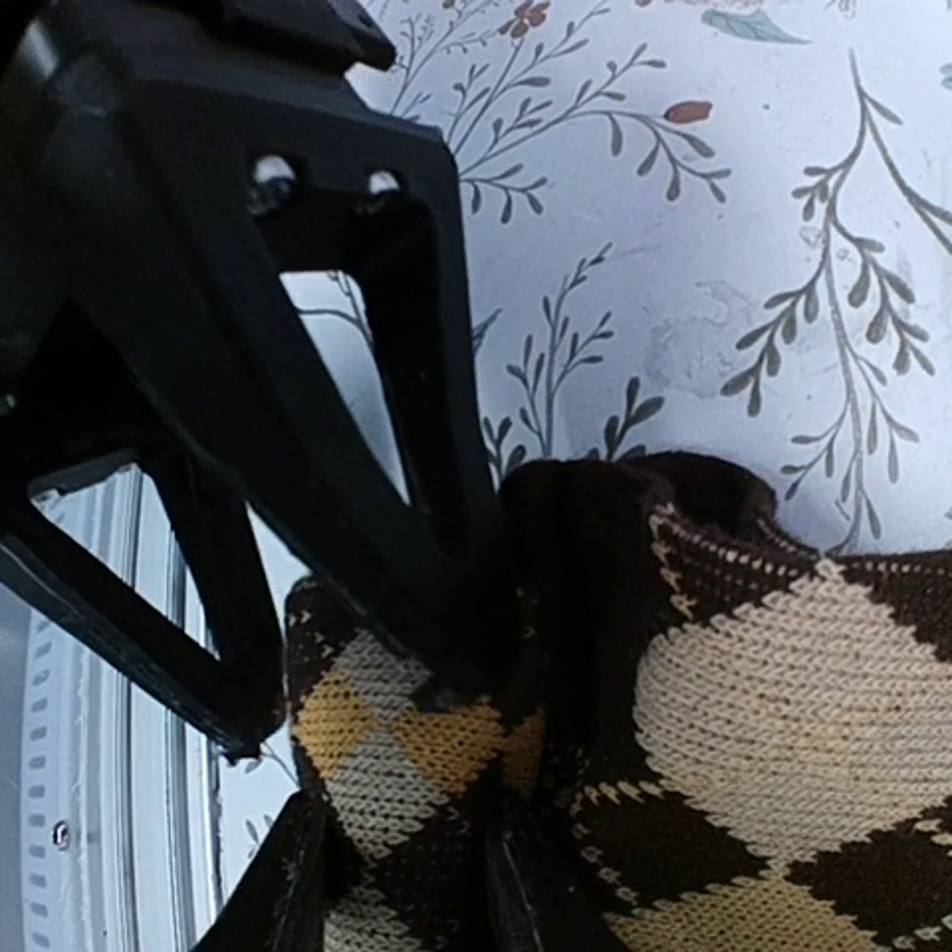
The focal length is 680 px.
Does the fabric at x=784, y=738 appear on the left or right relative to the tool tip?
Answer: Confirmed: right.
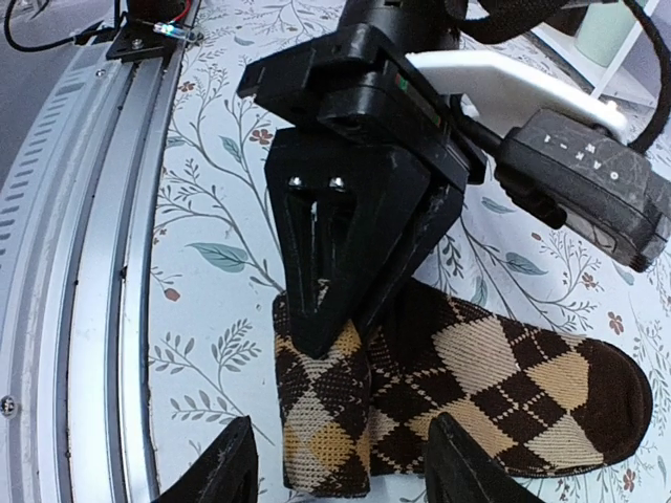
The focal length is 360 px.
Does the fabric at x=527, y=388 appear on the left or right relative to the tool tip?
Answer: Confirmed: right.
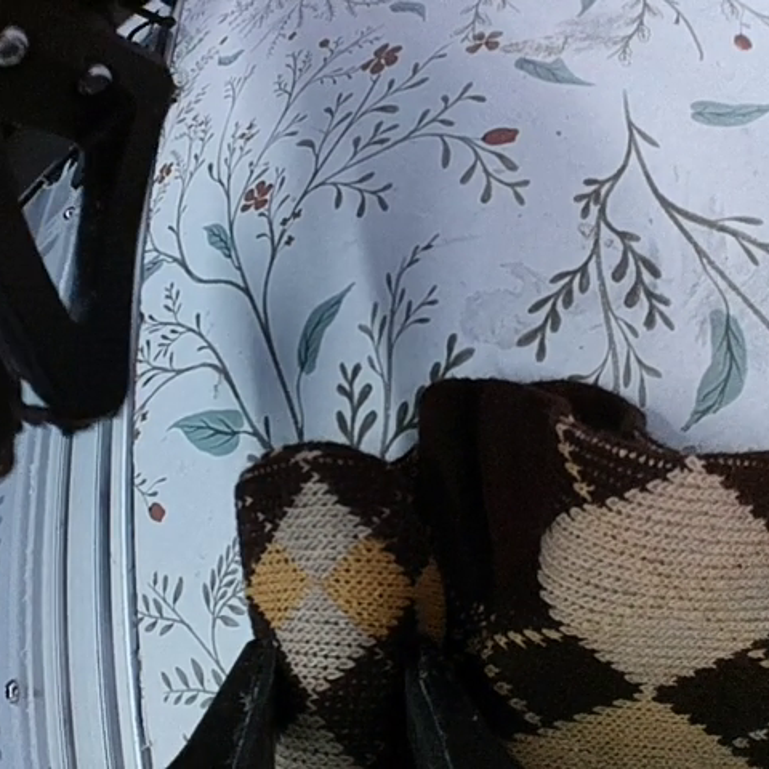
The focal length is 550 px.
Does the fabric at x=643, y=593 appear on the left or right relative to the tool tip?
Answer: Confirmed: right.
